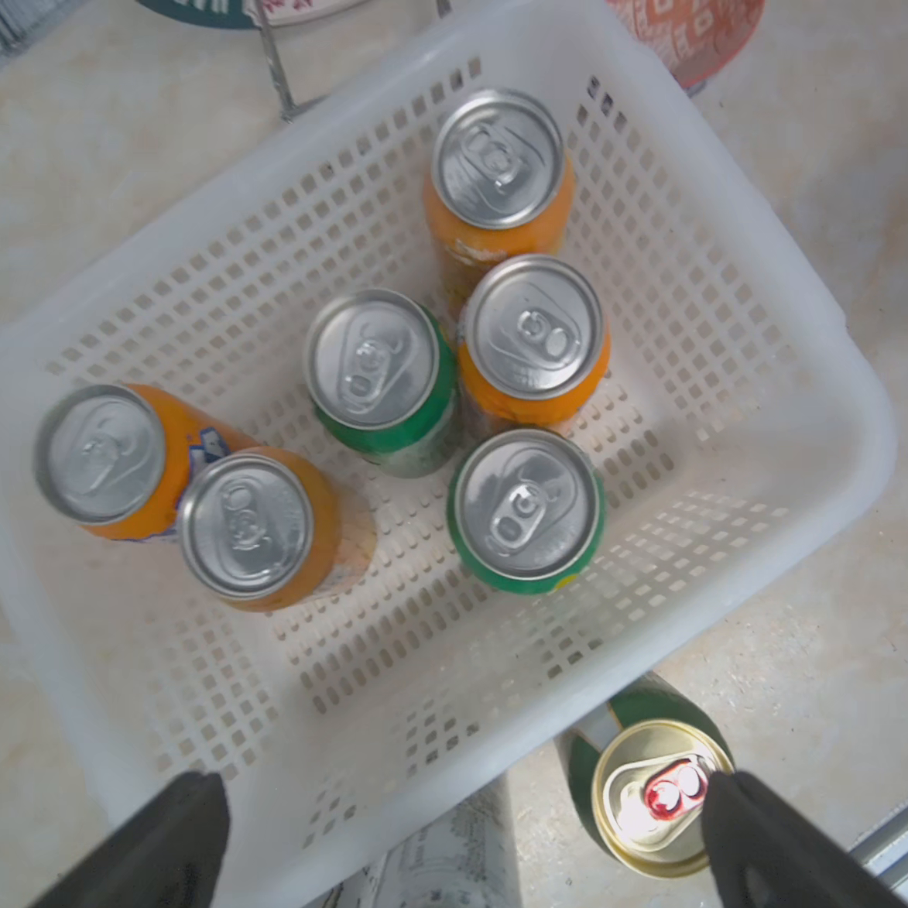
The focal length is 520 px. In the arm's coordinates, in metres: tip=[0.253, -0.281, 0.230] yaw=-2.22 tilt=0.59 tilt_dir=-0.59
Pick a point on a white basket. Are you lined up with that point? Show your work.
White basket: pixel (361, 704)
Spot straight below the gripper: (460, 622)
Error right in the image ≈ -0.058 m
Error up in the image ≈ -0.044 m
Image right, in the arm's axes = (cos(yaw), sin(yaw)) = (cos(-2.22), sin(-2.22)) = (-0.605, -0.797)
Image up, in the arm's axes = (-sin(yaw), cos(yaw)) = (0.797, -0.605)
Move = error right × image right + error up × image up = -0.058 × (-0.605, -0.797) + (-0.044) × (0.797, -0.605) = (0.000, 0.073) m
Goal = tip + move = (0.253, -0.281) + (0.000, 0.073) = (0.253, -0.208) m
Distance to move = √(0.000² + 0.073²) = 0.073 m
Lined up (within 0.02 m)? 0.073 ≥ 0.02, so no
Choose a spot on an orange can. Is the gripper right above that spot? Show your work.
Orange can: pixel (500, 182)
Spot straight below the gripper: (460, 622)
Error right in the image ≈ 0.020 m
Error up in the image ≈ 0.174 m
Image right, in the arm's axes = (cos(yaw), sin(yaw)) = (cos(-2.22), sin(-2.22)) = (-0.605, -0.797)
Image up, in the arm's axes = (-sin(yaw), cos(yaw)) = (0.797, -0.605)
Move = error right × image right + error up × image up = 0.020 × (-0.605, -0.797) + 0.174 × (0.797, -0.605) = (0.127, -0.121) m
Goal = tip + move = (0.253, -0.281) + (0.127, -0.121) = (0.380, -0.402) m
Distance to move = √(0.127² + (-0.121)²) = 0.175 m
Lined up (within 0.02 m)? 0.175 ≥ 0.02, so no
